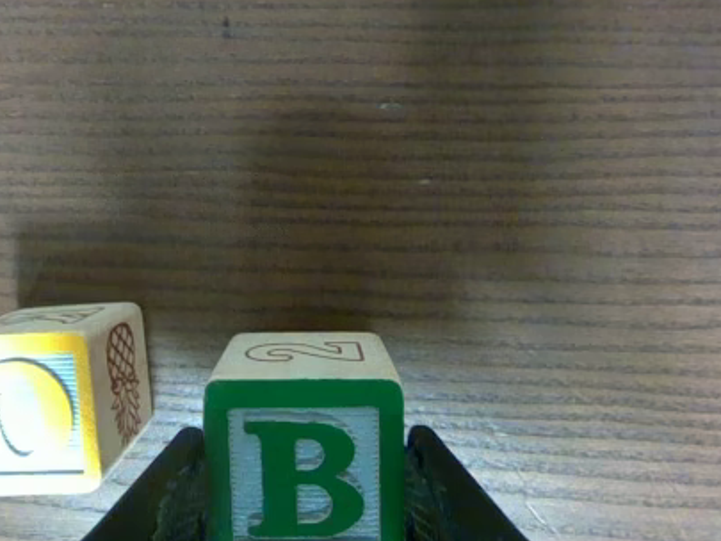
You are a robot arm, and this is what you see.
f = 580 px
In the frame, is the block at x=303, y=406 to the right or to the left of the cube at x=43, y=388? Answer in JSON.
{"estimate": "right"}

Hey, if I want the gripper to keep clear of the block at x=303, y=406, should it head down or up in the picture? Answer in JSON.
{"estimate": "down"}

